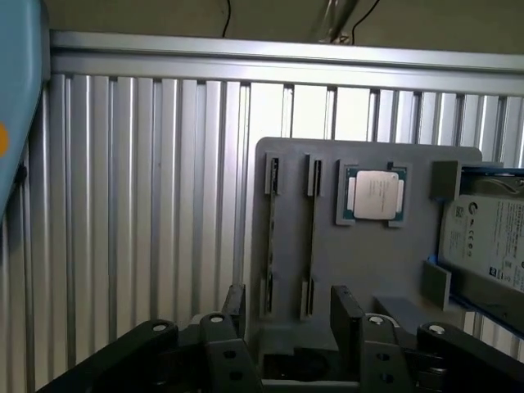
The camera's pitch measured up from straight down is 4 degrees.
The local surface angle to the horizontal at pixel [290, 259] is 1 degree.
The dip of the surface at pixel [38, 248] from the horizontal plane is 0 degrees.
